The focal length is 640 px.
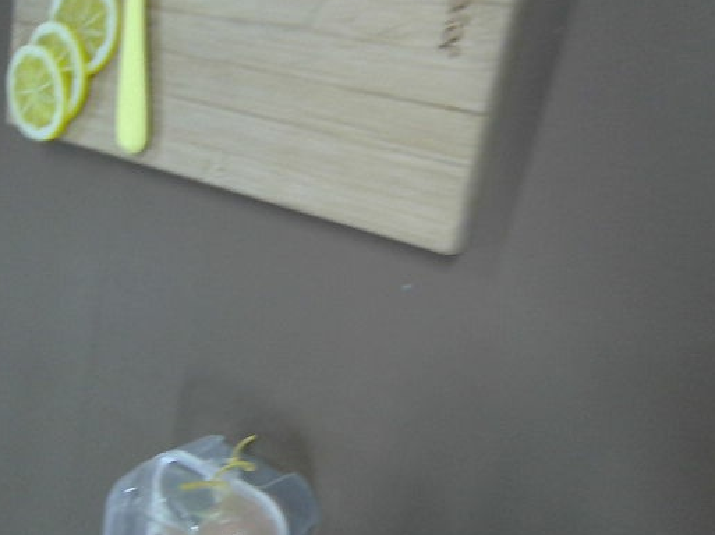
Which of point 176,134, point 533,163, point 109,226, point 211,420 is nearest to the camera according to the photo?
point 533,163

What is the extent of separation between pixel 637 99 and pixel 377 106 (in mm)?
114

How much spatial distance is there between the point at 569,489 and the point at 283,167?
0.689 feet

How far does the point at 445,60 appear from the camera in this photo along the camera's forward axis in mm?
282

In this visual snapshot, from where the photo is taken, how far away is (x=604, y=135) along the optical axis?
269mm

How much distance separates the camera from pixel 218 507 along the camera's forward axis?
350 mm

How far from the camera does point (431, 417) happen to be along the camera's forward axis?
0.327 metres

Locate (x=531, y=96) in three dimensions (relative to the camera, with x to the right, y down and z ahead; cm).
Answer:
(7.7, -7.6, 28.2)

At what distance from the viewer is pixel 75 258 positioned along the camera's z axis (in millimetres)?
451

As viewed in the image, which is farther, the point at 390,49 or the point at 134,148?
the point at 134,148

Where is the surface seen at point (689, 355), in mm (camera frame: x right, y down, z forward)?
(138, 37, 262)

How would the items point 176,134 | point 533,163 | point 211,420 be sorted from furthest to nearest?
point 211,420, point 176,134, point 533,163

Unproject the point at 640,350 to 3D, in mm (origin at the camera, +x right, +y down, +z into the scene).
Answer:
(122, 36, 272)

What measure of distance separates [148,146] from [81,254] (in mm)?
112

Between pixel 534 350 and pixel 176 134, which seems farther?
pixel 176 134

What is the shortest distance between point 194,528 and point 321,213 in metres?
0.207

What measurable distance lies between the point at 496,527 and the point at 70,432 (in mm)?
320

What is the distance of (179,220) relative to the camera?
0.398 m

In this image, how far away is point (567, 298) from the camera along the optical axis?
11.22 inches

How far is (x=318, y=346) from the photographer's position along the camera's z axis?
1.172 feet

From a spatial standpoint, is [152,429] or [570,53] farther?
[152,429]

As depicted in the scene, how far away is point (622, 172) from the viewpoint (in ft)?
0.875

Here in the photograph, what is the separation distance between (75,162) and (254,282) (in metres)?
0.163
